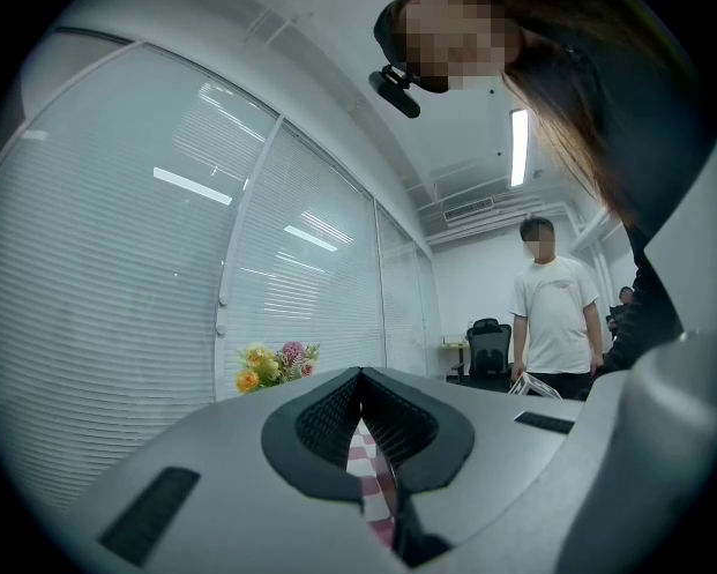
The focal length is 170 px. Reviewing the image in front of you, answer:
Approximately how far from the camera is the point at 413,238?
2429 millimetres

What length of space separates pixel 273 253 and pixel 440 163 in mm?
2773

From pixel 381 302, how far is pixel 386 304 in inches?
2.47

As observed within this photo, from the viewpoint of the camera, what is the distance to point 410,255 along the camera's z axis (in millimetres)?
2202

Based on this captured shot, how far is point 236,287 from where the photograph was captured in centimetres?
54.8

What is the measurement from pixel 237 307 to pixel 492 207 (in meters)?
3.492

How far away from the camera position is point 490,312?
257.1cm

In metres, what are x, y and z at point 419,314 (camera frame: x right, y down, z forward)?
(0.744, 0.339, 2.045)

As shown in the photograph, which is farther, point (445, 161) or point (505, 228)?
point (505, 228)

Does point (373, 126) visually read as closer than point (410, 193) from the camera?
Yes

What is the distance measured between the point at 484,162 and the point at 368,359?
3.244 meters

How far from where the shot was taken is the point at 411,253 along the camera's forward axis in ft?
7.481

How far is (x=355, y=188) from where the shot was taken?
1.392 metres

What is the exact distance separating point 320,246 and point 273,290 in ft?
1.247

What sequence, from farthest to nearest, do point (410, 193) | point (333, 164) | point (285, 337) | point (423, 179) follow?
1. point (410, 193)
2. point (423, 179)
3. point (333, 164)
4. point (285, 337)

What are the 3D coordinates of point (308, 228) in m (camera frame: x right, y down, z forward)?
(-0.266, -0.316, 0.887)

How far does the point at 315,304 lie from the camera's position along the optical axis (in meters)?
0.836

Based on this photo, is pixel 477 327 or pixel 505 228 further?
pixel 505 228

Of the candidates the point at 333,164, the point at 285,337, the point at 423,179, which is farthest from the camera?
the point at 423,179

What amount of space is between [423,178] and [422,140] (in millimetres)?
660

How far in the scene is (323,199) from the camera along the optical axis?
3.382 feet

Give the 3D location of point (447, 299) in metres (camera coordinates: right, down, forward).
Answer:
(1.632, 0.236, 3.001)

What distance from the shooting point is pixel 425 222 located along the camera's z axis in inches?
127.69
